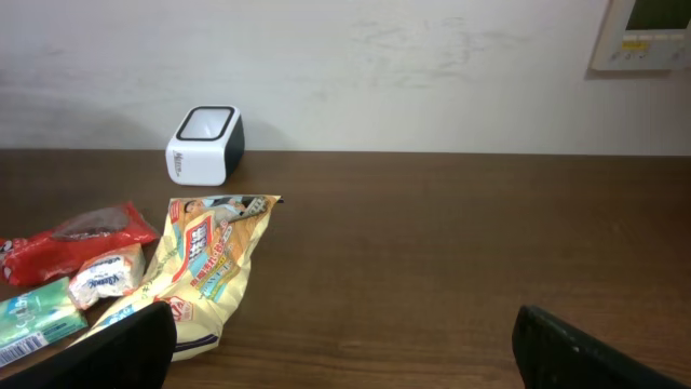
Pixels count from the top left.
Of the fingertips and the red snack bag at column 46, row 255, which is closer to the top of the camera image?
the red snack bag at column 46, row 255
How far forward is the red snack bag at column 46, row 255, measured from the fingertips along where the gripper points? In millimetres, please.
205 mm
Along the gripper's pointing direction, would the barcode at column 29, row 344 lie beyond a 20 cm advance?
no
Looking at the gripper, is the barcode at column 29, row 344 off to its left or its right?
left
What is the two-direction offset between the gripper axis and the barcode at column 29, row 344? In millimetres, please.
left 245 mm; down 149 mm
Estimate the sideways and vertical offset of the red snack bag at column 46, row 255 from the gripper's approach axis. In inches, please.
left 11.3 in; down 4.8 in
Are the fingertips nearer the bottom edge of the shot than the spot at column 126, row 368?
no
